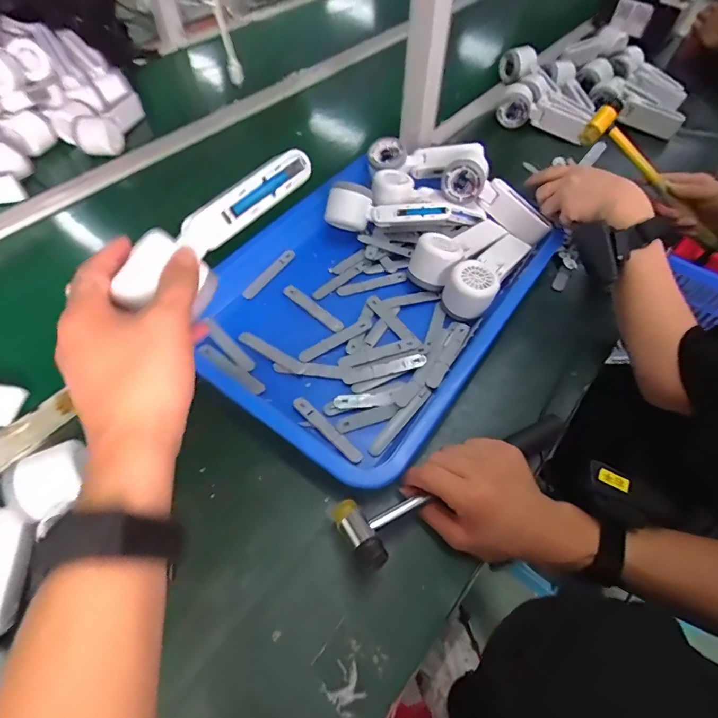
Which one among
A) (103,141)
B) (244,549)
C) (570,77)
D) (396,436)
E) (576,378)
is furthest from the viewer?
(570,77)

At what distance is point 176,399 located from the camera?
23.3cm

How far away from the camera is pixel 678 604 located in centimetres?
35.6

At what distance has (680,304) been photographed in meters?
0.444

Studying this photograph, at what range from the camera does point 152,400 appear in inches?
8.77

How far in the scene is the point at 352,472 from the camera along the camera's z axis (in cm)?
38.6

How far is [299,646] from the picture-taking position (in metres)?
0.341

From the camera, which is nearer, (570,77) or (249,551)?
(249,551)

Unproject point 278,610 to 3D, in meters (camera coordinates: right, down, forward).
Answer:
(-0.068, 0.212, 0.356)

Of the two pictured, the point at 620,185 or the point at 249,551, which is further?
the point at 620,185

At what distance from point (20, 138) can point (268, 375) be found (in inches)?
25.65

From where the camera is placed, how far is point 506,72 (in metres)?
0.894

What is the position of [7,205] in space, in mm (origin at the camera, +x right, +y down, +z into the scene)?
(-556, -243, 668)

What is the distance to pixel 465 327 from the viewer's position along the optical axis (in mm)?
496

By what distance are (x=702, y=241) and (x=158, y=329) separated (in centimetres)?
74.0

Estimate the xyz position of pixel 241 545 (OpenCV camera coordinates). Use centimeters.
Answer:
(-10.7, 16.9, 38.2)

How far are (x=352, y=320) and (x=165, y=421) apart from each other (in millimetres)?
320

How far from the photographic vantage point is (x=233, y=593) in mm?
357

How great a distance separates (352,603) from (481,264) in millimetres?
383

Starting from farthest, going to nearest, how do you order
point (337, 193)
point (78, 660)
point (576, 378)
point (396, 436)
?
1. point (337, 193)
2. point (576, 378)
3. point (396, 436)
4. point (78, 660)

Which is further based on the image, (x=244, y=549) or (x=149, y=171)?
(x=149, y=171)

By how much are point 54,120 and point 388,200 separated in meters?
0.613

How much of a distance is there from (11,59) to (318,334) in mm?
727
